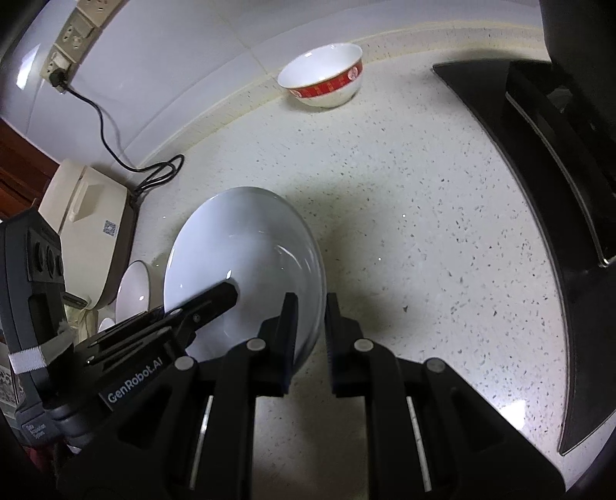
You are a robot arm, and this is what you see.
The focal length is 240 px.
Q1. Find the depth of the surface at 322,65. Tell me briefly.
A1. I'd say 254 millimetres.

Q2. Find the distance between the surface at 298,426 and the camera. Tell me briefly.
A2. Estimated at 149 millimetres.

Q3. From where this photo was taken, how far away is the surface at 290,112? Tell me briefly.
A3. About 296 millimetres from the camera.

Q4. Checking: how far is the surface at 325,350 from my camera right now? Tell me briefly.
A4. Somewhere near 167 millimetres.

Q5. depth check: the surface at 147,136 vs the surface at 243,350, which is farther
Tell me briefly.
A5. Probably the surface at 147,136.

Q6. How far off is the surface at 278,370 from whoever took this picture? Tell me briefly.
A6. Around 70 millimetres.

Q7. Distance of the surface at 243,350 relative to the surface at 290,112? Tell me briefly.
A7. That's roughly 314 millimetres.

